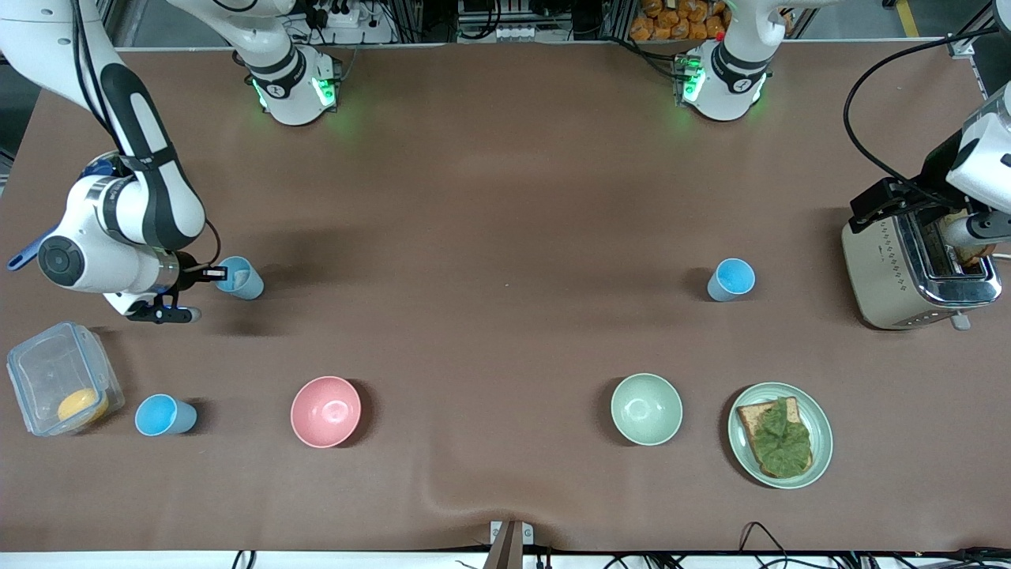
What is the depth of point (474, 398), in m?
1.044
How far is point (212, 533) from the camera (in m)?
0.965
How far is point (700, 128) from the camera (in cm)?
125.7
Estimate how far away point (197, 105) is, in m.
1.310
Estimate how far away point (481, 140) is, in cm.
124.0
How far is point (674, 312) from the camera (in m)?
1.093
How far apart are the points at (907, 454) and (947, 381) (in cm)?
18.1
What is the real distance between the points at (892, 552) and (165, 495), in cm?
136.3
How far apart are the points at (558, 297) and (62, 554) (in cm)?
106.9
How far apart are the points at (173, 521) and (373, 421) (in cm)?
40.9
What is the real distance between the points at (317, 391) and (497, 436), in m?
0.373
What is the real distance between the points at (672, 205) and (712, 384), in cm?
41.0
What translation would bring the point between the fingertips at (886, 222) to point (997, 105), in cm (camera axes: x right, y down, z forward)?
-4.3, -8.4, -19.6
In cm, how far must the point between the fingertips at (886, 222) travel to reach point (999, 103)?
21.9
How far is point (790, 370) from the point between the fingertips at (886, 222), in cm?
46.5
